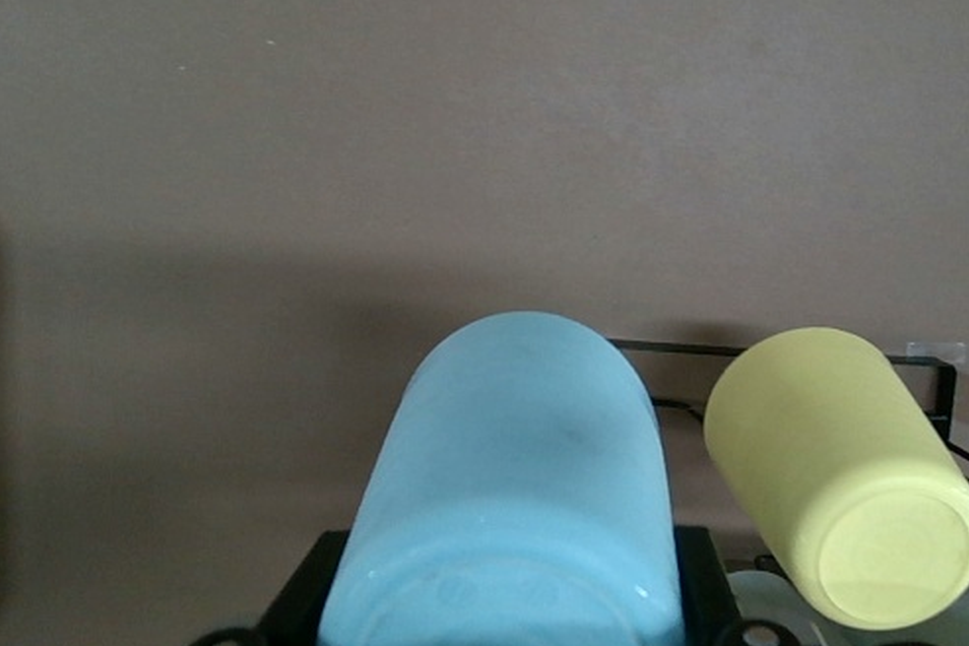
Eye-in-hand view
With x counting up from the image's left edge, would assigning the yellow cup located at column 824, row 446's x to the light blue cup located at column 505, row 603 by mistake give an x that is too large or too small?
Too large
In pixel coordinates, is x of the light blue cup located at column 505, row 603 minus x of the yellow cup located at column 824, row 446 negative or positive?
Negative
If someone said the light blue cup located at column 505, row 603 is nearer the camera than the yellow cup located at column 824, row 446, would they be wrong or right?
Right
